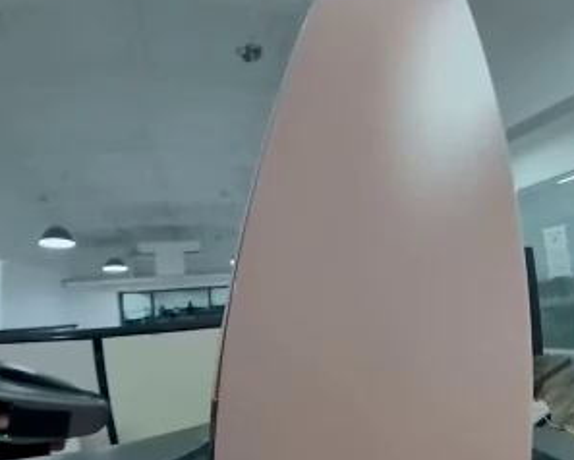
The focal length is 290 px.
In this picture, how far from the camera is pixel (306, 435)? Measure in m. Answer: 0.06 m.
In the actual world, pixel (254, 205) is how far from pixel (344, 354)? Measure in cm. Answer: 5 cm.
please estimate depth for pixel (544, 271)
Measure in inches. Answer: 112 in.
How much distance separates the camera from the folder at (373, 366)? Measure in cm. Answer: 6 cm.
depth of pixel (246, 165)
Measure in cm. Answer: 456 cm.
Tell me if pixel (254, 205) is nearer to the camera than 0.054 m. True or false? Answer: False.
